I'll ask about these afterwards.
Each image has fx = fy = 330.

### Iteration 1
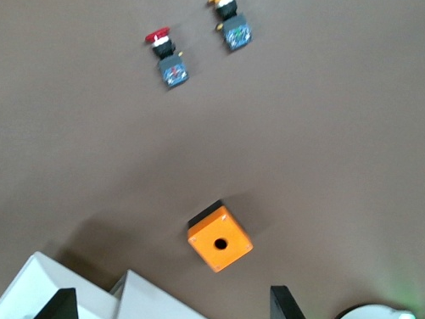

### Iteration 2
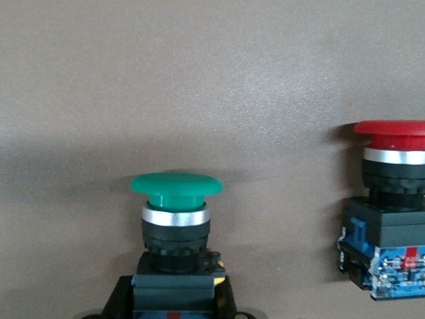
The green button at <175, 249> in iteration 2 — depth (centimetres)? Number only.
12.9
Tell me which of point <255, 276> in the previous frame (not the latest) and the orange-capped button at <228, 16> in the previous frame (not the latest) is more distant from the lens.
point <255, 276> in the previous frame (not the latest)
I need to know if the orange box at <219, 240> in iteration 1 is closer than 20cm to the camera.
nope
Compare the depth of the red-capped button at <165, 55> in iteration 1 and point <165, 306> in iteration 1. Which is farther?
point <165, 306> in iteration 1
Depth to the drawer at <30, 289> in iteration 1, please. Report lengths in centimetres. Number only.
47.6
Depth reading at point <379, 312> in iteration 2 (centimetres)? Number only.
17.4
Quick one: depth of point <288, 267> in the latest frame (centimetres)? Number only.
16.7
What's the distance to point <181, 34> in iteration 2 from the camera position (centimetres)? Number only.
15.2
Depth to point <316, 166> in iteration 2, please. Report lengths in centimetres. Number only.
16.4
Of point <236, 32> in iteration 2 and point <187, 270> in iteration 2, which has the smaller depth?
point <187, 270> in iteration 2
